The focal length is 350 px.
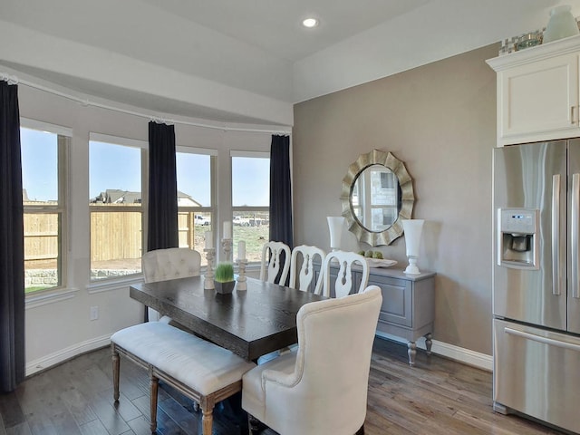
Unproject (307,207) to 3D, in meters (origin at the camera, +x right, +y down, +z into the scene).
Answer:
(0.24, -0.13, 4.77)

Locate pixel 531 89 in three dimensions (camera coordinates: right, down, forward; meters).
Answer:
(1.62, -0.86, 2.35)

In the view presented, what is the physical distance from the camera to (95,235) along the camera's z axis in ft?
12.3

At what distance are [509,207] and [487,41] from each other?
1.66 meters

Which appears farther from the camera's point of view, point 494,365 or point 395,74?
point 395,74

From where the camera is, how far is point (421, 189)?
3.58 meters

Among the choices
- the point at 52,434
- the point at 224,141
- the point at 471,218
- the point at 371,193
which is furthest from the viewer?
the point at 224,141

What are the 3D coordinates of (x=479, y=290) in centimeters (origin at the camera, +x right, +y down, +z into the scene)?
(174, 67, 320)

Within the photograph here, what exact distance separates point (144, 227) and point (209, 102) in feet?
5.39

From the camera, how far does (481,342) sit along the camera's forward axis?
3166 millimetres

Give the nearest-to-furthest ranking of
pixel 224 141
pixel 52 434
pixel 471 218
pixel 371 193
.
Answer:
pixel 52 434 → pixel 471 218 → pixel 371 193 → pixel 224 141

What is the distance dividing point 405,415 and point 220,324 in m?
1.48

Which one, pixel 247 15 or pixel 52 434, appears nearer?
pixel 52 434

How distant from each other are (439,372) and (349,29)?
3352 mm

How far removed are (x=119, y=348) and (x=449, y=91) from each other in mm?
3607

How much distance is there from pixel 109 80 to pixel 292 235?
2.81m

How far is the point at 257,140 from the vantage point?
4.89m

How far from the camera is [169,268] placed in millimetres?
3297

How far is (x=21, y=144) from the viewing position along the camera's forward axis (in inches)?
118

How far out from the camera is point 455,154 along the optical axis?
131 inches

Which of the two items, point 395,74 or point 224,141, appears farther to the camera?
point 224,141

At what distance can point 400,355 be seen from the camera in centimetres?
340

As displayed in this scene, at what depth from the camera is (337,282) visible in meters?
2.64
